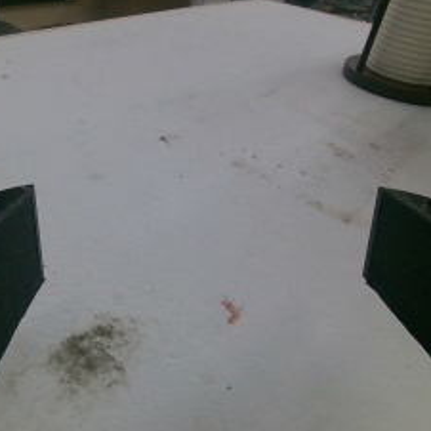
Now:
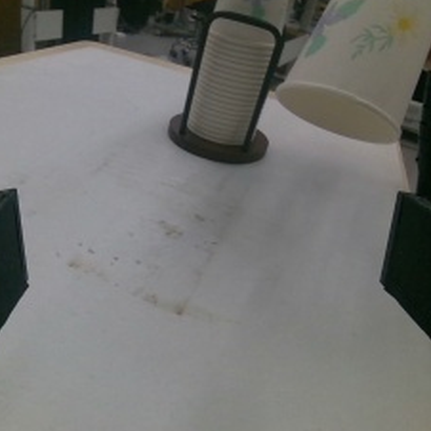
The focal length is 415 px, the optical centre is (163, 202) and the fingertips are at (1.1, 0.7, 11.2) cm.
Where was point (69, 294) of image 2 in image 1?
[231, 186]
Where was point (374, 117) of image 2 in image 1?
out of view
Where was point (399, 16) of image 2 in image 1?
out of view
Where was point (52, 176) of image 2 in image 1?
[219, 96]
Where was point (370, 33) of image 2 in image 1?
out of view
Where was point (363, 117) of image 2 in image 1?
out of view
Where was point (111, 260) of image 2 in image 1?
[275, 167]
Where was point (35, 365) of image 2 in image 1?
[195, 233]
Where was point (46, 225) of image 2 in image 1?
[212, 131]
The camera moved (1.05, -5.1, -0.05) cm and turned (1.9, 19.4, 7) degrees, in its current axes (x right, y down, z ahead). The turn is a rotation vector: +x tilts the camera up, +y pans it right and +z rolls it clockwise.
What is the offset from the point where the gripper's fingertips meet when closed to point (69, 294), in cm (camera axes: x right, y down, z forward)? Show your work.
Match in image 1: (231, 186)
Lens distortion: small
With the camera's turn undone = (231, 186) rotated by (-1.9, -19.4, -7) degrees = (88, 200)
Shift in y = 200 − 294 = -94 px
Pixels from centre = 200 − 202 = -2 px
Depth = (focal length × move down − pixels from centre × move ahead) ÷ shift = (415 × (-5.1) − (-2) × (-0.05)) ÷ (-94) = (-2116.5 − 0.1) ÷ (-94) = -2116.6 ÷ (-94) = 22.5 cm
Right of the camera = (x − centre x) × depth ÷ focal length = (69 − 163) × 22.5 ÷ 415 = -5.1 cm
Down from the camera = (y − centre y) × depth ÷ focal length = (294 − 202) × 22.5 ÷ 415 = 5.0 cm
From the fingertips = (right, down, depth) − fingertips = (-5.1, 5.0, 22.5) − (1.1, 0.7, 11.2) = (-6.2, 4.3, 11.3) cm
Between the fingers? no
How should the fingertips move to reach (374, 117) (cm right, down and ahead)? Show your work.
Match in image 1: out of view, so can't triangulate
Depth ≈ 19.6 cm
Right of the camera = (x − centre x) × depth ÷ focal length = (374 − 163) × 19.6 ÷ 415 = 10.0 cm
Down from the camera = (y − centre y) × depth ÷ focal length = (117 − 202) × 19.6 ÷ 415 = -4.0 cm
From the fingertips = (right, down, depth) − fingertips = (10.0, -4.0, 19.6) − (1.1, 0.7, 11.2) = (8.9, -4.7, 8.4) cm
Between the fingers? no
